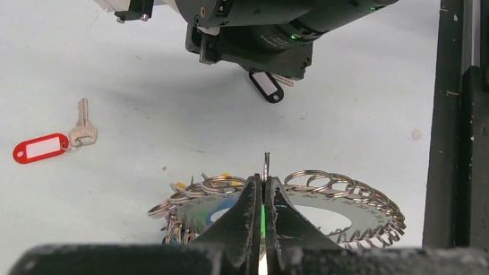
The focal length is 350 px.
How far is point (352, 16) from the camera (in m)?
0.195
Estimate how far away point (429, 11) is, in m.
0.445
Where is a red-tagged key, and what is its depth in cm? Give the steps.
Location: (46, 147)
Edges: (14, 155), (68, 141)
Span in the image = √((68 − 14)² + (155 − 141)²) = 56 px
Physical span ≈ 4.9 cm
Depth = focal length × physical span ÷ span in the image = 350 × 4.9 ÷ 56 = 30.6 cm
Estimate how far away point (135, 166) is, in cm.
32.6
